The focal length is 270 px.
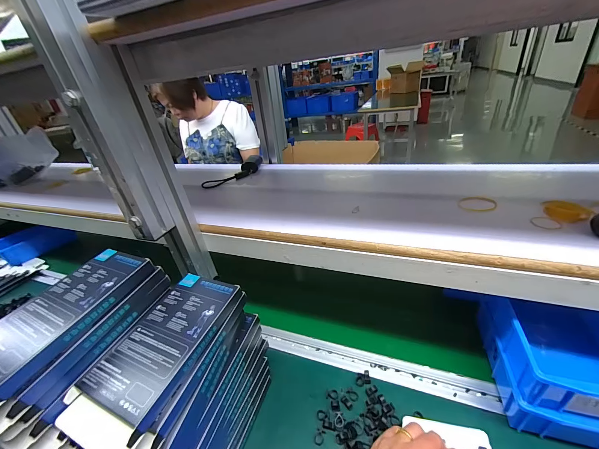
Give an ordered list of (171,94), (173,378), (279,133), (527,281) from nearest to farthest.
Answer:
(173,378) < (527,281) < (279,133) < (171,94)

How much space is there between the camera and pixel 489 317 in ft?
1.398

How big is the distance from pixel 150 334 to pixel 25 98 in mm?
919

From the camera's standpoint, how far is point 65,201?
85.7 cm

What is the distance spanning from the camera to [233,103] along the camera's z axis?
1234mm

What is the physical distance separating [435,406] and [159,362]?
37.1cm

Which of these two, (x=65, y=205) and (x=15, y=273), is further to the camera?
(x=65, y=205)

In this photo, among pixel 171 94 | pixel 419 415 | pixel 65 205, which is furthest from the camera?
pixel 171 94

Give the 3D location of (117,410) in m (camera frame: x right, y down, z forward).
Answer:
(-0.168, 0.171, 0.244)

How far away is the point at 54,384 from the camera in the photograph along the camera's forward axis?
0.258 meters

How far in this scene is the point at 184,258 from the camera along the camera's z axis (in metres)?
0.434

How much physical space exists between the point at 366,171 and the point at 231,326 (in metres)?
0.435

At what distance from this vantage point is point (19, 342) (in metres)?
0.260

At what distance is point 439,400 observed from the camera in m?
0.384

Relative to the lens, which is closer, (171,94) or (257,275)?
(257,275)

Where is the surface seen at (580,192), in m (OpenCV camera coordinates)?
(0.470, -0.055, 0.445)

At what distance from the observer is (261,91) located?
23.75 inches

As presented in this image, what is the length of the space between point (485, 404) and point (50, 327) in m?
0.546

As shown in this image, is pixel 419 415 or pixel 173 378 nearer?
pixel 173 378

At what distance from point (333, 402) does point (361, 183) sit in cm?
43.5

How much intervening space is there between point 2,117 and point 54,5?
4.064ft

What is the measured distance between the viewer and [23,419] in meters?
0.241

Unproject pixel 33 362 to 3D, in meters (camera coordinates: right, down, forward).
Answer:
(-0.245, 0.128, 0.245)
